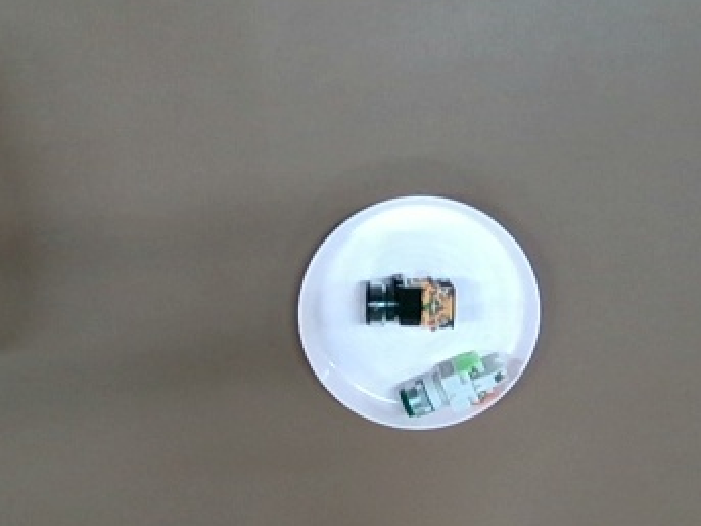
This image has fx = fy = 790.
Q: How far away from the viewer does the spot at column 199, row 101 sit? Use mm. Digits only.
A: 591
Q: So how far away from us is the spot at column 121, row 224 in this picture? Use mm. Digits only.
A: 613
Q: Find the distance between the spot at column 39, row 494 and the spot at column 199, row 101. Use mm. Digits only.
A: 358
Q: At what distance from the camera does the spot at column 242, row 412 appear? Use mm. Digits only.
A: 643
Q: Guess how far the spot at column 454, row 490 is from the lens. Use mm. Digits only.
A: 653
